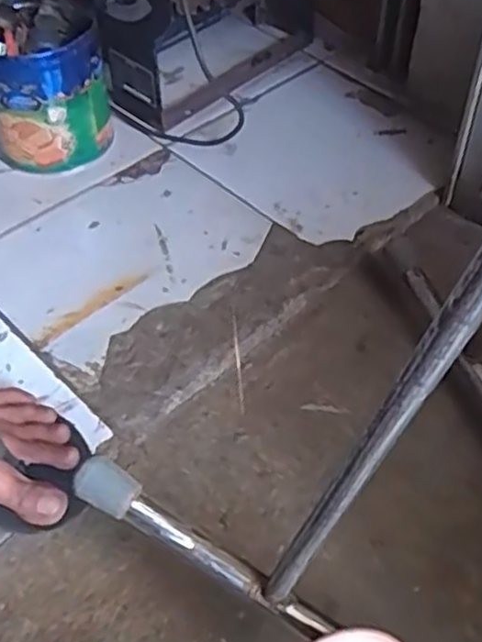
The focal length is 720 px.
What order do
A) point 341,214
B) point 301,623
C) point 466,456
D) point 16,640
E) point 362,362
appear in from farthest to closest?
point 341,214
point 362,362
point 466,456
point 16,640
point 301,623

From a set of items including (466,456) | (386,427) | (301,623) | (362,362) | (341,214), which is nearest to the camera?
(386,427)

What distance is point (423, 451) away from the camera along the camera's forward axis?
0.65 meters

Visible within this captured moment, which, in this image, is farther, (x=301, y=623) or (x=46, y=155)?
(x=46, y=155)

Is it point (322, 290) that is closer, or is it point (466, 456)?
point (466, 456)

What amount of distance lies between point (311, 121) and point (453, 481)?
51.7 centimetres

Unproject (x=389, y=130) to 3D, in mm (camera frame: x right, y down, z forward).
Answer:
(194, -248, 927)

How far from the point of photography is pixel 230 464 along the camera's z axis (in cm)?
64.5

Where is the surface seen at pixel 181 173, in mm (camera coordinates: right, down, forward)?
(-72, -179, 872)

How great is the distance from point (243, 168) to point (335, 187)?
116 millimetres

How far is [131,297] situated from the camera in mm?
746

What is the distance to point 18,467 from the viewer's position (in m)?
0.60

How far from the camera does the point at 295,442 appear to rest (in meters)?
0.66

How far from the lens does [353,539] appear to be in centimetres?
59.5

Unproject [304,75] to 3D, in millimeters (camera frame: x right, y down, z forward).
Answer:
(89, -343, 995)

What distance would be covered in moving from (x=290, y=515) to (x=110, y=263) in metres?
0.34

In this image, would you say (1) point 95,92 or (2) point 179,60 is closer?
(1) point 95,92

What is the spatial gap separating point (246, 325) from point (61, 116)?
1.060 ft

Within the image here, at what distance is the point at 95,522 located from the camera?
2.001ft

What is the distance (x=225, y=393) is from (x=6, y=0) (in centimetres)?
52.9

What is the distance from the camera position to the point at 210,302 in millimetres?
752

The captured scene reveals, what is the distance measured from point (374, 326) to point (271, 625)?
325 millimetres

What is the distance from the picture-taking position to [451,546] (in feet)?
1.93
